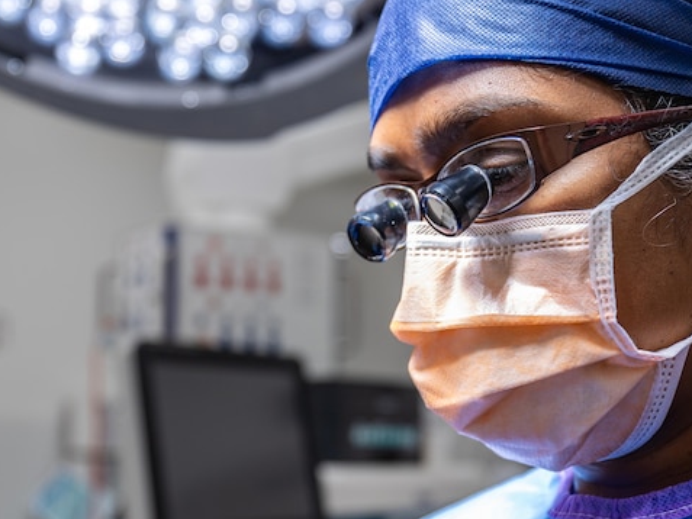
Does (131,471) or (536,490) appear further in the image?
(131,471)

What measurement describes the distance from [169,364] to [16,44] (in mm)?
1077

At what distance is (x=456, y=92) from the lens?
78cm

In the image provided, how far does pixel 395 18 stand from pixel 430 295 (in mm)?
209

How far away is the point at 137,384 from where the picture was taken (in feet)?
6.63

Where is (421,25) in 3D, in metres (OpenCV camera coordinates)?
(0.05, -0.17, 0.80)

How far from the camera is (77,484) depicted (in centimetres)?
426

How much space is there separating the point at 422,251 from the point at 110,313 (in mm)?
3083

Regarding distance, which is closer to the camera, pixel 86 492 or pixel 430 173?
pixel 430 173

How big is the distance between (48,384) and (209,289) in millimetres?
1830

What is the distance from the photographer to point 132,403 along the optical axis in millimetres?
2016

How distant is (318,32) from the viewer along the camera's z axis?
3.66 ft

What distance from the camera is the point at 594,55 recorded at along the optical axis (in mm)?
757

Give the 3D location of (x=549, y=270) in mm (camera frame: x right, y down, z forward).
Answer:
(135, 7, 760)

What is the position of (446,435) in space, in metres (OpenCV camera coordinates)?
(0.31, 0.55, 3.52)

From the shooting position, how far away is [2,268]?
14.1 ft

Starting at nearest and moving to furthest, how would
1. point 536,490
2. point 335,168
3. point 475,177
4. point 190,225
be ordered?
1. point 475,177
2. point 536,490
3. point 190,225
4. point 335,168

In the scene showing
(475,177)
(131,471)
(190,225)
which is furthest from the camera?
(190,225)

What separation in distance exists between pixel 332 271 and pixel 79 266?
5.70 ft

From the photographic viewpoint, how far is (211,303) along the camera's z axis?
2.89 m

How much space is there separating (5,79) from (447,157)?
0.50m

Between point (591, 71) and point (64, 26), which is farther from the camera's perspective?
point (64, 26)

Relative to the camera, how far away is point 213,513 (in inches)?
81.8
